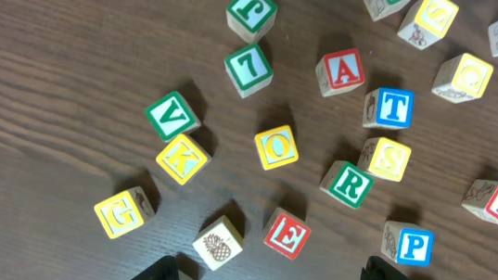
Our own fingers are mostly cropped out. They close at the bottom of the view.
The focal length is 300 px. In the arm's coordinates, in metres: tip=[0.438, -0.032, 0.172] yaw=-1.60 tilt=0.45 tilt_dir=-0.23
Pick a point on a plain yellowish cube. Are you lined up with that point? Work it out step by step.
Plain yellowish cube: at (124, 211)
Where the gripper would land: (247, 201)
Error right in the image ≈ -0.097 m
Error up in the image ≈ -0.004 m
Image right, in the arm's axes = (cos(yaw), sin(yaw)) = (cos(-1.60), sin(-1.60)) = (-0.029, -1.000)
Image up, in the arm's axes = (-sin(yaw), cos(yaw)) = (1.000, -0.029)
Move = error right × image right + error up × image up = -0.097 × (-0.029, -1.000) + (-0.004) × (1.000, -0.029) = (-0.001, 0.097) m
New position = tip + move = (0.438, -0.032) + (-0.001, 0.097) = (0.437, 0.065) m
Distance to move = √((-0.001)² + 0.097²) = 0.097 m
Lined up (within 0.02 m)? 0.097 ≥ 0.02, so no
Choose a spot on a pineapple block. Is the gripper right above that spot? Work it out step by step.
Pineapple block: at (217, 244)
Where the gripper would land: (247, 201)
Error right in the image ≈ -0.024 m
Error up in the image ≈ -0.031 m
Image right, in the arm's axes = (cos(yaw), sin(yaw)) = (cos(-1.60), sin(-1.60)) = (-0.029, -1.000)
Image up, in the arm's axes = (-sin(yaw), cos(yaw)) = (1.000, -0.029)
Move = error right × image right + error up × image up = -0.024 × (-0.029, -1.000) + (-0.031) × (1.000, -0.029) = (-0.030, 0.025) m
New position = tip + move = (0.438, -0.032) + (-0.030, 0.025) = (0.408, -0.007) m
Distance to move = √((-0.030)² + 0.025²) = 0.039 m
Lined up (within 0.02 m)? 0.039 ≥ 0.02, so no
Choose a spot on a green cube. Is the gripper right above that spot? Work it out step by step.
Green cube: at (170, 114)
Where the gripper would land: (247, 201)
Error right in the image ≈ -0.061 m
Error up in the image ≈ 0.072 m
Image right, in the arm's axes = (cos(yaw), sin(yaw)) = (cos(-1.60), sin(-1.60)) = (-0.029, -1.000)
Image up, in the arm's axes = (-sin(yaw), cos(yaw)) = (1.000, -0.029)
Move = error right × image right + error up × image up = -0.061 × (-0.029, -1.000) + 0.072 × (1.000, -0.029) = (0.074, 0.059) m
New position = tip + move = (0.438, -0.032) + (0.074, 0.059) = (0.512, 0.027) m
Distance to move = √(0.074² + 0.059²) = 0.095 m
Lined up (within 0.02 m)? 0.095 ≥ 0.02, so no
